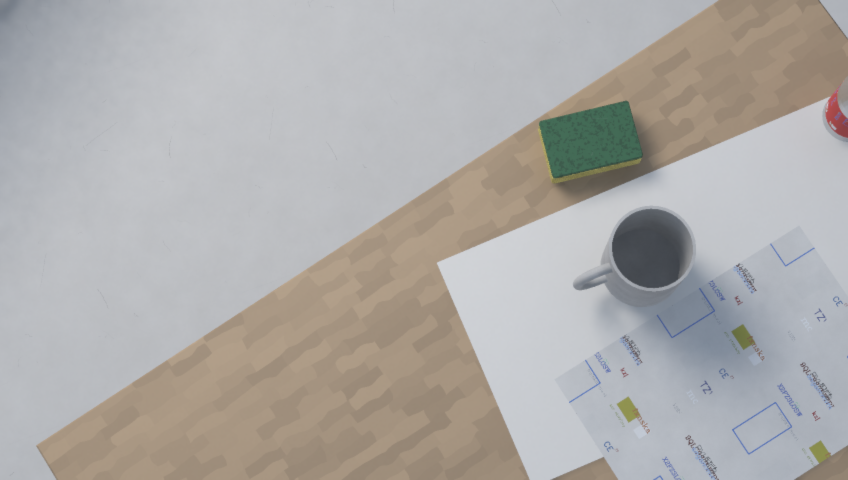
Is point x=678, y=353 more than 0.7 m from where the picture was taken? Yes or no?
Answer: yes
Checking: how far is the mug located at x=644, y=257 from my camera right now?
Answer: 1.60 m or so.
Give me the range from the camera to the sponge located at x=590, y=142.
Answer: Depth: 1.60 m.
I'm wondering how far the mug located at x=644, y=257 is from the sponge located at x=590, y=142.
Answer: approx 0.13 m
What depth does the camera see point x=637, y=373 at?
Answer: Somewhere near 1.58 m.
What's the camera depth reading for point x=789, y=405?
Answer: Roughly 1.57 m.
